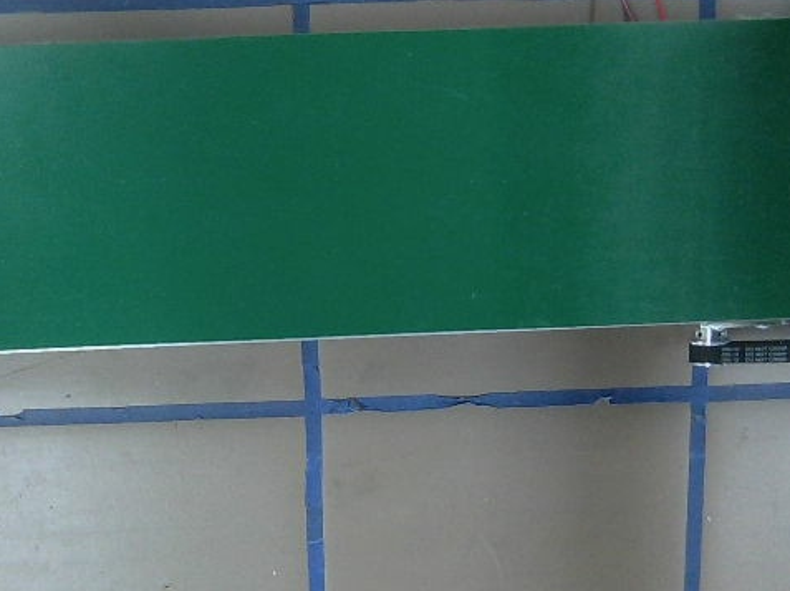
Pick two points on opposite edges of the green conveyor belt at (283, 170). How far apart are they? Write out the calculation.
Real size ≈ 14.7 cm
Edges: (278, 38), (290, 336)
Size in the image = √((290 − 278)² + (336 − 38)²) = 298 px
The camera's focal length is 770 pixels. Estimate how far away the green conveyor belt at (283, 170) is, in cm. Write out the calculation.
Depth = focal length × real size ÷ size in the image = 770 × 14.7 ÷ 298 = 38.0 cm
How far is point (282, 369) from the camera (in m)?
0.47
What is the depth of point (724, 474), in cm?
48.1
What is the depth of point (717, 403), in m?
0.48
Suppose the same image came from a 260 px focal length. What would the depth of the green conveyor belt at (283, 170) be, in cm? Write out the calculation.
Depth = focal length × real size ÷ size in the image = 260 × 14.7 ÷ 298 = 12.8 cm
